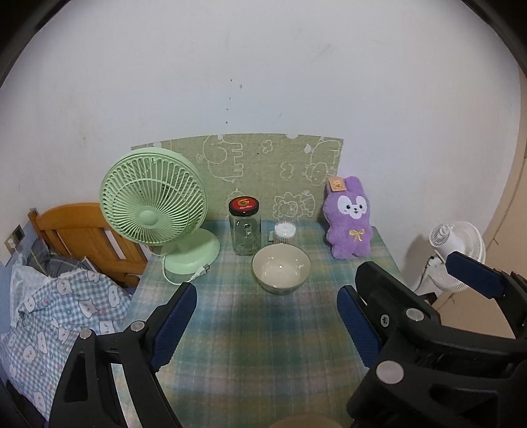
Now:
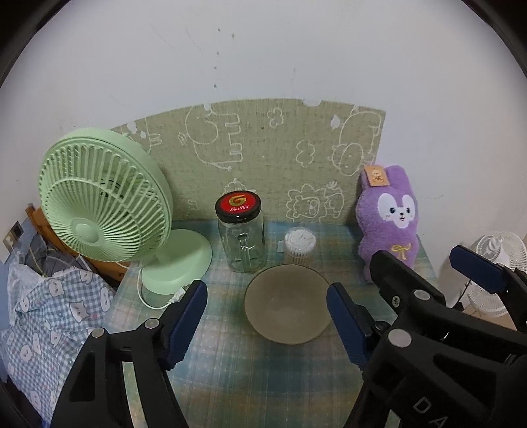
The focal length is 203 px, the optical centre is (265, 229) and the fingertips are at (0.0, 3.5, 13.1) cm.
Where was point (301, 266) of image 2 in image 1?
[288, 245]
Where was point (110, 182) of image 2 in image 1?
[173, 181]
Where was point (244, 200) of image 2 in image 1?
[248, 202]
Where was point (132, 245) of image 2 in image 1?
[181, 225]
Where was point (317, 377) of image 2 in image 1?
[305, 319]
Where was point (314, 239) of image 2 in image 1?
[294, 229]
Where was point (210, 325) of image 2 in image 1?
[224, 291]
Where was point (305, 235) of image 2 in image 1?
[288, 226]
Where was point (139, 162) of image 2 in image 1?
[191, 169]
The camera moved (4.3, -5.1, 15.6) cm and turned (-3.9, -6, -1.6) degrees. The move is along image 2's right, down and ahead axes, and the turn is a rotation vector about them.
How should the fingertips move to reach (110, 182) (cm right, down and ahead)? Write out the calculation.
Same point in image 1: (173, 181)
Lens distortion: too large to triangulate
Depth by eye ~ 15.1 cm
Right of the camera ~ -15.2 cm
Down from the camera ~ -4.6 cm
From the fingertips = (right, down, depth) - fingertips = (-15.2, -4.6, 15.1) - (0.0, 3.5, 13.1) = (-15.2, -8.1, 2.0) cm
Is that point where the fingertips would close? no
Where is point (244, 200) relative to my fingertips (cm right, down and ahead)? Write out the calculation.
Same point in image 1: (248, 202)
Lens distortion: small
With the camera's turn undone = (248, 202) rotated by (3.9, 6, 1.6) degrees = (270, 188)
Shift in x = 270 - 244 = 26 px
Pixels from centre = 270 - 265 = 5 px
Depth = (focal length * move right - pixels from centre * move ahead) / shift = (203 * 4.3 - 5 * 15.6) / 26 = (872.9 - 78) / 26 = 794.9 / 26 = 30.6 cm
Right of the camera ~ -3.3 cm
Down from the camera ~ -4.3 cm
From the fingertips = (right, down, depth) - fingertips = (-3.3, -4.3, 30.6) - (0.0, 3.5, 13.1) = (-3.3, -7.8, 17.5) cm
Is that point where the fingertips would close? no
